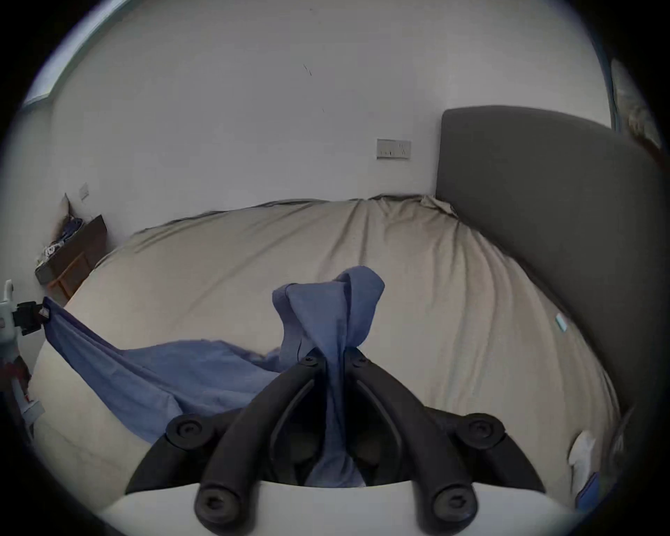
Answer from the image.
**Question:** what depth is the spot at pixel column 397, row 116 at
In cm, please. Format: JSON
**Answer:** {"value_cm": 72.5}

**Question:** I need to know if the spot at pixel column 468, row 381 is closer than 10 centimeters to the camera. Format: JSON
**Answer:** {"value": false}

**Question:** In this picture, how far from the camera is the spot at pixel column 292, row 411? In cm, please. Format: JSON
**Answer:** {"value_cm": 6.0}

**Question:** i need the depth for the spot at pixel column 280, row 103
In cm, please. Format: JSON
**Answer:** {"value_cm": 65.3}

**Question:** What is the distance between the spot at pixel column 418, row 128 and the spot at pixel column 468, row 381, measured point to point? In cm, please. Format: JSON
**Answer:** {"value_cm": 102.6}

